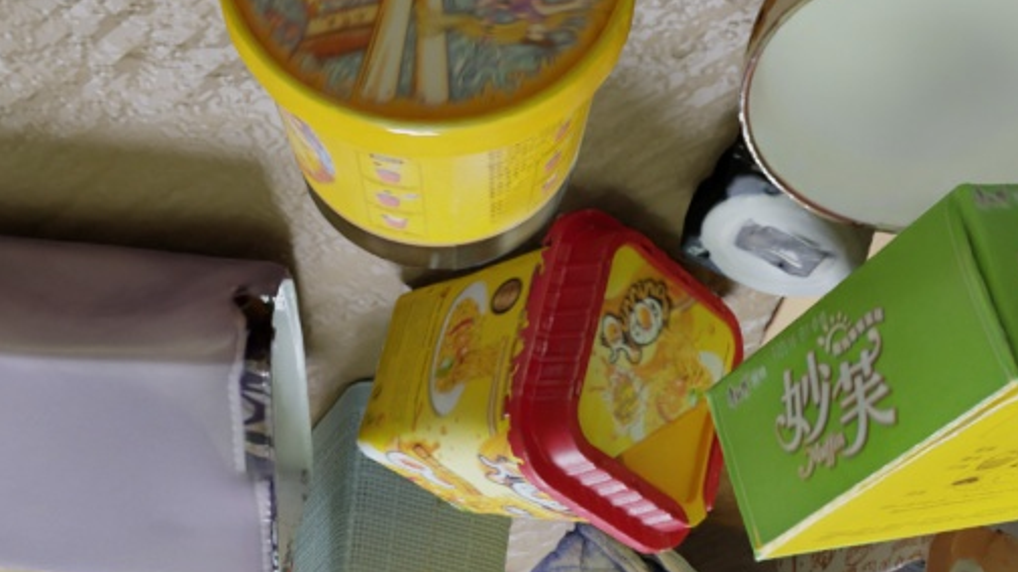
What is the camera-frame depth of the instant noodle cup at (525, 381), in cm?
75.2
